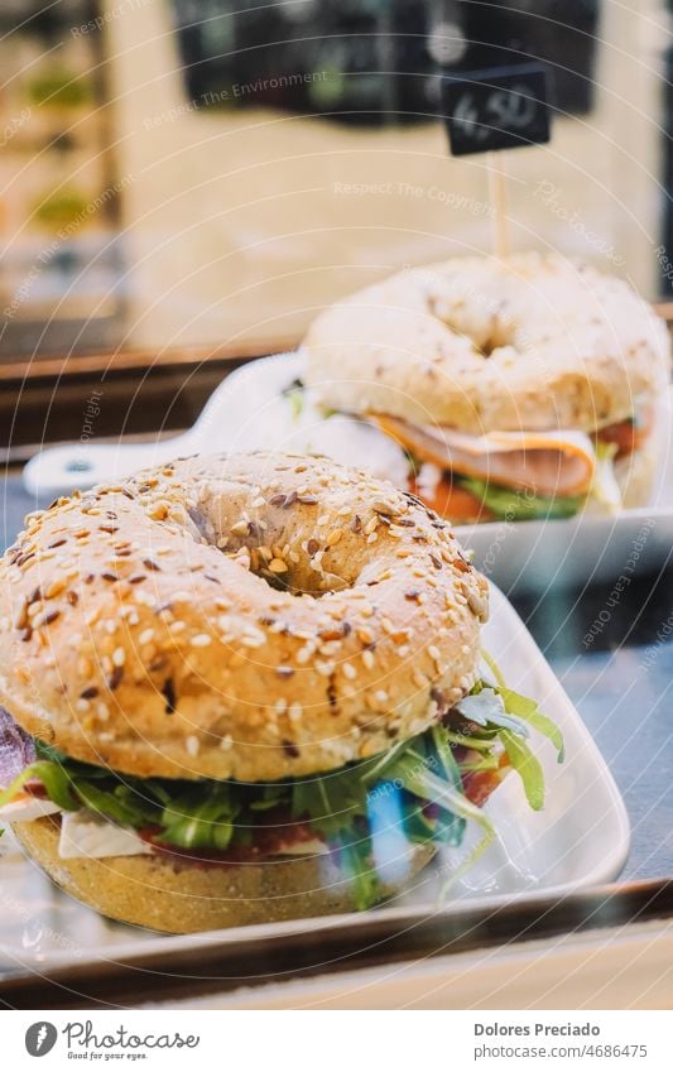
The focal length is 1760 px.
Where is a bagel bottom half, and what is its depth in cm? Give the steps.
Position in the image: (202, 884)
Opposite edges: (35, 861), (392, 895)
Size in pixels = sqrt((392 - 35)^2 + (895 - 861)^2) = 359 px
Actual size: about 8.4 cm
Distance = focal length * actual size / size in pixels = 1760 * 8.4 / 359 = 41.2 cm
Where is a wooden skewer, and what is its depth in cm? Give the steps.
Position in the image: (499, 202)
Opposite edges: (495, 152), (503, 259)
Size in pixels = sqrt((503 - 495)^2 + (259 - 152)^2) = 107 px
Actual size: about 3.4 cm
Distance = focal length * actual size / size in pixels = 1760 * 3.4 / 107 = 55.9 cm
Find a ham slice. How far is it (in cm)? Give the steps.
Position in the image: (504, 456)
Opposite edges: (370, 418), (592, 471)
Size in pixels = sqrt((592 - 370)^2 + (471 - 418)^2) = 228 px
Actual size: about 7.4 cm
Distance = focal length * actual size / size in pixels = 1760 * 7.4 / 228 = 57.1 cm
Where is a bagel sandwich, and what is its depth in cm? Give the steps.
Position in the image: (501, 384)
Opposite edges: (307, 336), (655, 419)
Size in pixels = sqrt((655 - 307)^2 + (419 - 336)^2) = 358 px
Actual size: about 11.8 cm
Distance = focal length * actual size / size in pixels = 1760 * 11.8 / 358 = 58.0 cm
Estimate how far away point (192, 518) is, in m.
0.45
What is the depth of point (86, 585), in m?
0.41
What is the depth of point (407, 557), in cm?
43.9
